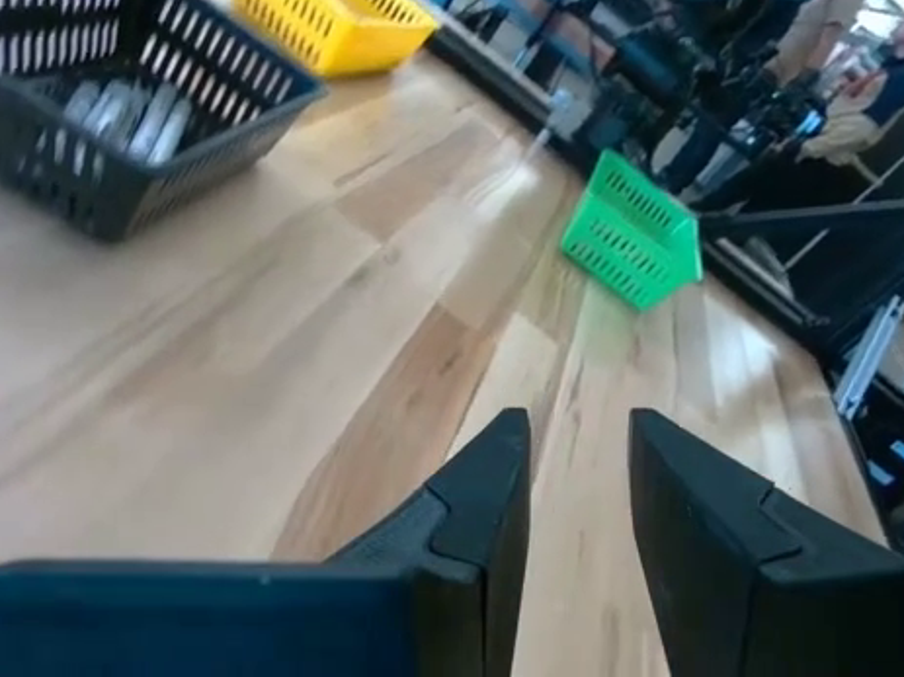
Q1. How much distance separates the camera from the yellow bin located at (x=342, y=20) in cm?
A1. 43.2

Q2. Must the jaws be moved left so they line up with the yellow bin located at (x=342, y=20)? Return a boolean.
A2. true

Q3. Check the distance from my fingertips to the black bin located at (x=12, y=36). Report lengths in cm.
A3. 30.6

